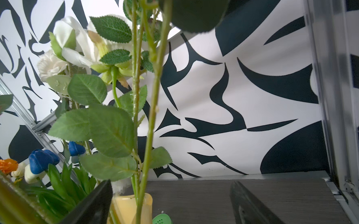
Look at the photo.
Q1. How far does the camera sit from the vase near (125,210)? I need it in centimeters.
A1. 17.9cm

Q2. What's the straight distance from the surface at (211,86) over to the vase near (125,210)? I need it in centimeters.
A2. 28.7cm

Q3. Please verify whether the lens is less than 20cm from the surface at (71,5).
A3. nope

